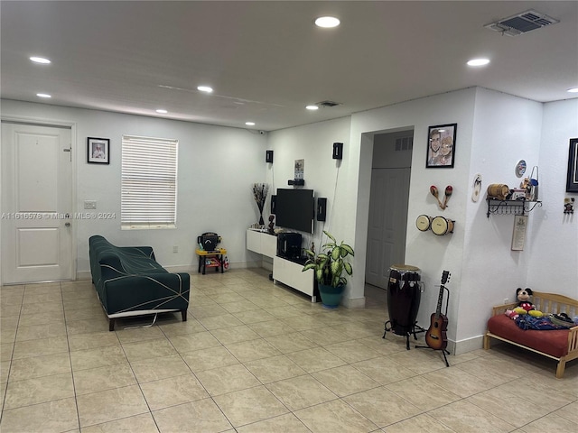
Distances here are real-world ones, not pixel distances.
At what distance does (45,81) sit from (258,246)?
155 inches

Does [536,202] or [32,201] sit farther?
[32,201]

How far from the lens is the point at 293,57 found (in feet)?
9.78

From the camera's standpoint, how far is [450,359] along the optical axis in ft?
12.1

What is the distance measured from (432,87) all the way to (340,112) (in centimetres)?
154

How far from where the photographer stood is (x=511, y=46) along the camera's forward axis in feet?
8.53

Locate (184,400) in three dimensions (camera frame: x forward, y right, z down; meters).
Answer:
(2.77, -0.75, 1.32)

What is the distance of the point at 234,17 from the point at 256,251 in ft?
16.4

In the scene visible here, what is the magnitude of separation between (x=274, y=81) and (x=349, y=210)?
2126mm

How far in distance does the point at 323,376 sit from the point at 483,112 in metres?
2.83

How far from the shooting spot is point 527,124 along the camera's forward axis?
404 cm

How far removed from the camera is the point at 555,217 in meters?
4.05

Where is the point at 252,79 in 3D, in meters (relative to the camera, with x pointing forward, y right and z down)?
(3.68, -0.35, -1.30)

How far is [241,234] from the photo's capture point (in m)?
7.21

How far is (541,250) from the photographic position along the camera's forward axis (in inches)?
164

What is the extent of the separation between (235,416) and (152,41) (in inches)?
106

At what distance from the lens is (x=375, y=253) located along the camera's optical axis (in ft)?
21.2

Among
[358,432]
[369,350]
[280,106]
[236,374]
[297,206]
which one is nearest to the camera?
[358,432]

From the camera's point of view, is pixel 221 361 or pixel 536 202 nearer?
pixel 221 361

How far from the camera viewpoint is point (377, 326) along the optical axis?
451 centimetres

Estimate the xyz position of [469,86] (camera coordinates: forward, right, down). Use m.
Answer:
(3.61, 1.68, -1.22)

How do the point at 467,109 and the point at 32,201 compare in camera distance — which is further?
the point at 32,201

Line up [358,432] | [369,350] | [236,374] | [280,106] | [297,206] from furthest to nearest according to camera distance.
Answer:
[297,206], [280,106], [369,350], [236,374], [358,432]
